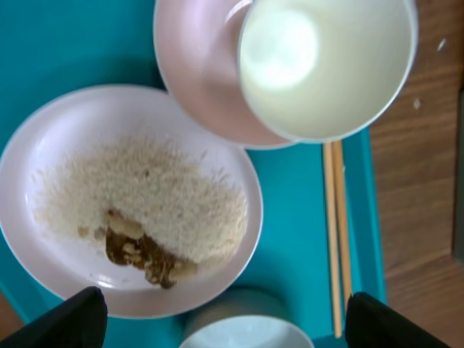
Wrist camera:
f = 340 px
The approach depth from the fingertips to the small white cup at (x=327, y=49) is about 145 mm.
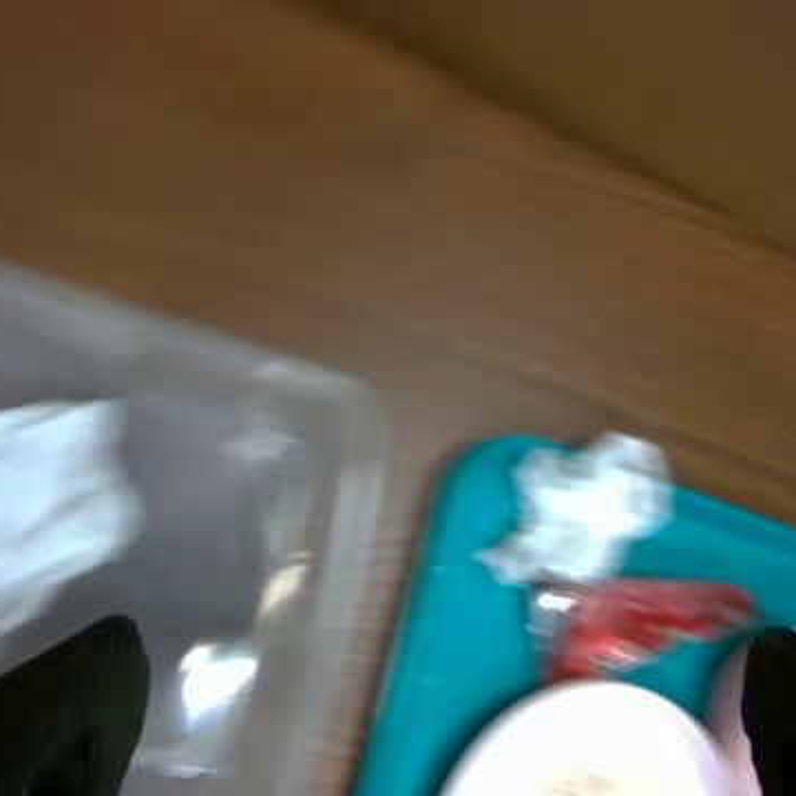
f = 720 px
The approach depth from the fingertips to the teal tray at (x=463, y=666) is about 202 mm.
